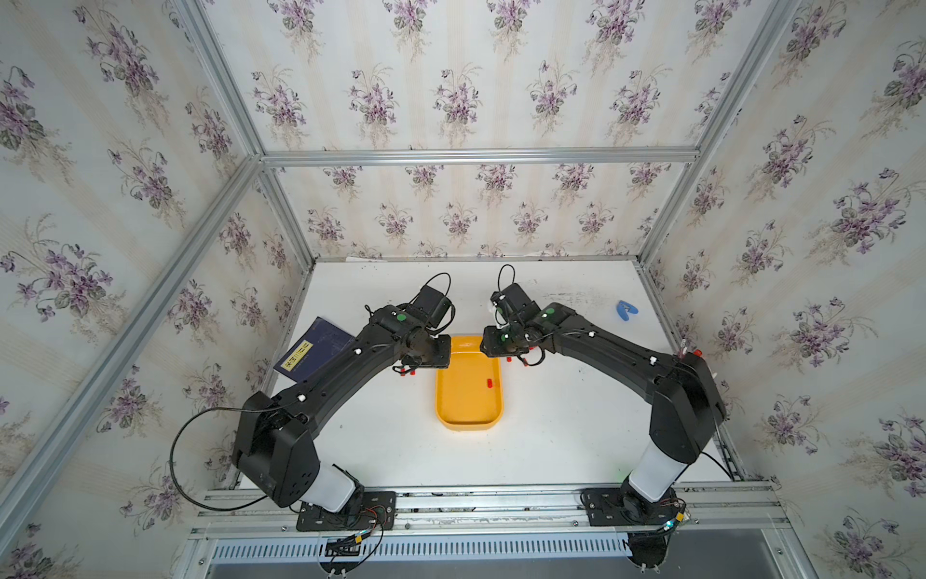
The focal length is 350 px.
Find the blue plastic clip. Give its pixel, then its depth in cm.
(624, 308), 108.3 cm
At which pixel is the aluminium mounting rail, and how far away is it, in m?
(719, 508), 0.765 m
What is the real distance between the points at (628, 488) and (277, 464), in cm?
60.6
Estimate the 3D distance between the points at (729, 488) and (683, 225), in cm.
70.8
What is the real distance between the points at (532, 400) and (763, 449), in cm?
52.5
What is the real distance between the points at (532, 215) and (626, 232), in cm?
33.2
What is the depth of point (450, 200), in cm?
110.2
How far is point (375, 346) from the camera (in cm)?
52.5
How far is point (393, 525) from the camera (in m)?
0.73
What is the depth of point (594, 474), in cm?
82.2
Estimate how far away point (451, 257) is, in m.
1.26
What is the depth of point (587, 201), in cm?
111.4
